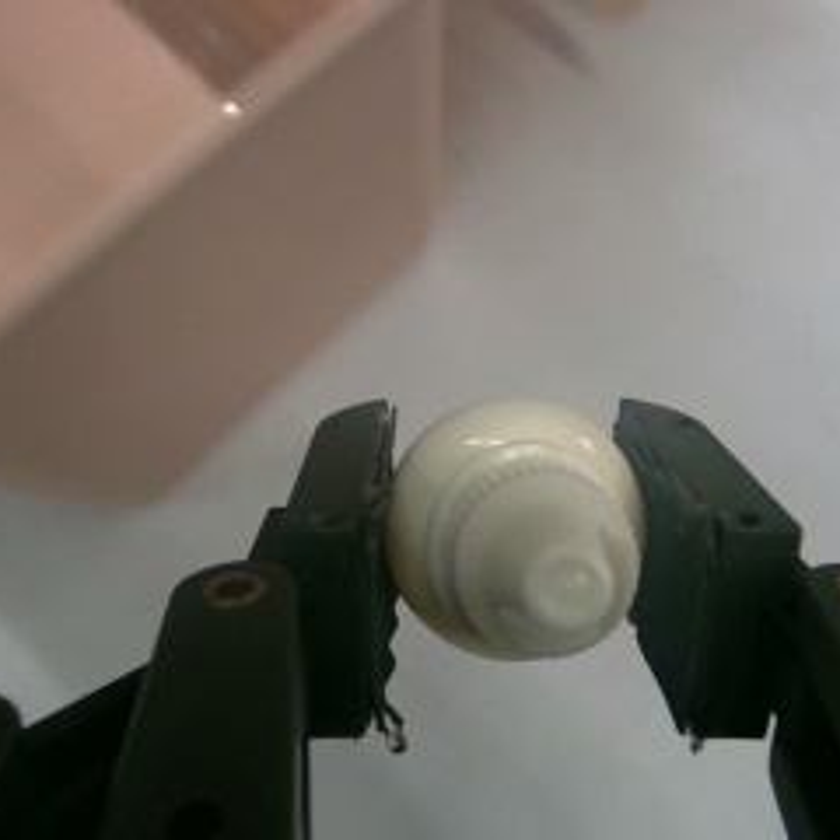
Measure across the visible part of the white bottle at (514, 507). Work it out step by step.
Real span ≈ 2.9 cm
Opposite edges: (514, 400), (514, 656)
Span in the image = 656 - 400 = 256 px
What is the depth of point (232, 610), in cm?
6.7
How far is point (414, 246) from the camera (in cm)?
24.3
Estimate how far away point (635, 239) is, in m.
0.255
